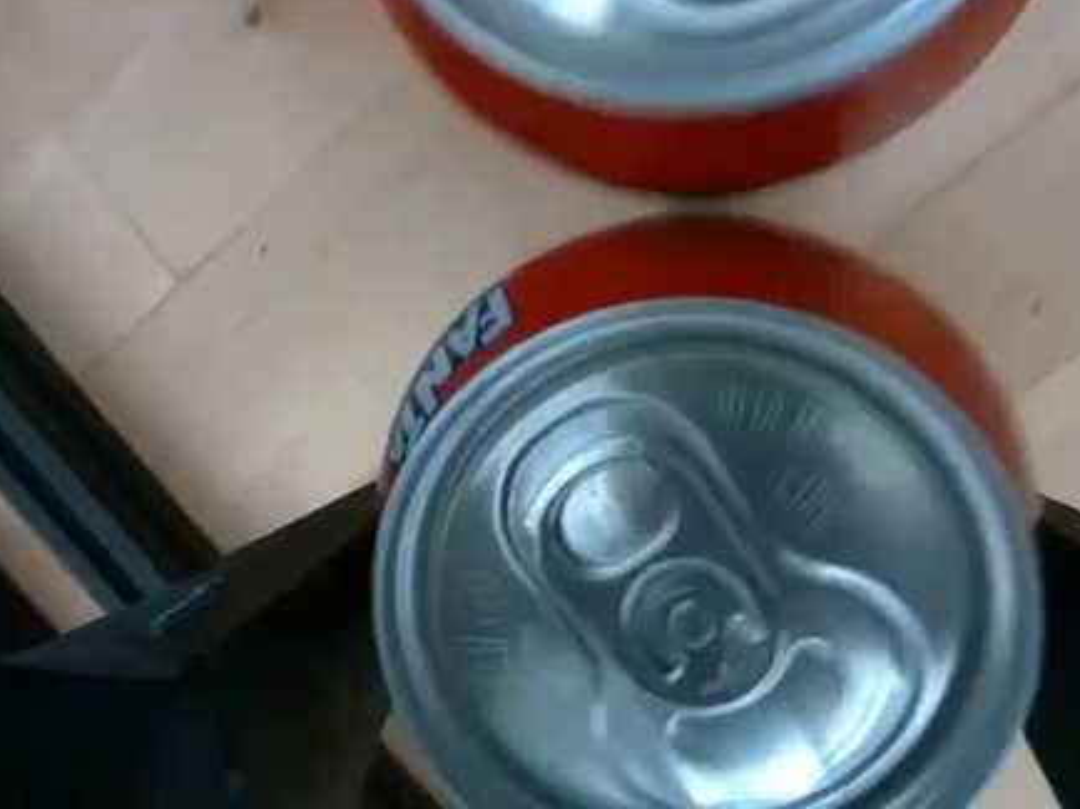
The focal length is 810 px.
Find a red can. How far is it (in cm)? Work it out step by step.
Position in the image: (712, 563)
Edges: (386, 512), (1033, 512)
Size in pixels = 1033 - 386 = 647 px
Physical size ≈ 5.9 cm
Depth = focal length · physical size / size in pixels = 810 · 5.9 / 647 = 7.4 cm
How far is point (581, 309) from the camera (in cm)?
7.4
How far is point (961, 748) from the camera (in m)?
0.072
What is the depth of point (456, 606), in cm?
7.7
